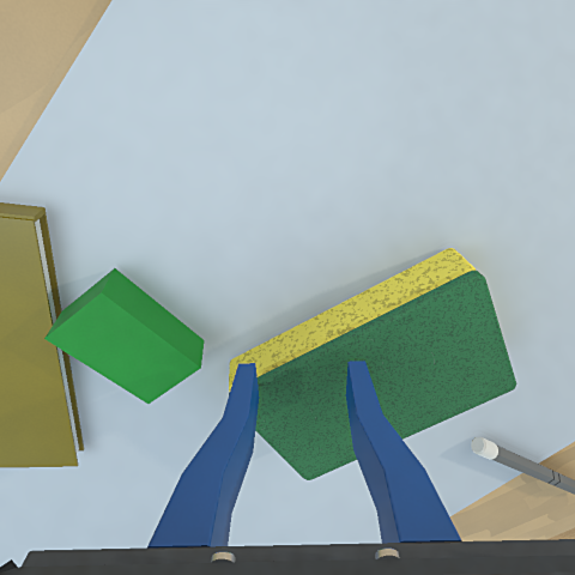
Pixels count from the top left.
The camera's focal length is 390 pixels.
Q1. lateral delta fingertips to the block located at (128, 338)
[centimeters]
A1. 6.4 cm left

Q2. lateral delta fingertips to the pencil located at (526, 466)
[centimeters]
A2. 14.2 cm right

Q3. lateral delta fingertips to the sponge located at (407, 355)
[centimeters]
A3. 4.3 cm right

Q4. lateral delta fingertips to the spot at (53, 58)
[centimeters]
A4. 7.1 cm left

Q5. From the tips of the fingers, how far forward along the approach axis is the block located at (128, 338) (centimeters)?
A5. 0.6 cm

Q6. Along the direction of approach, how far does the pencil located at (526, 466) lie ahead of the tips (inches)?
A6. 1.6 in

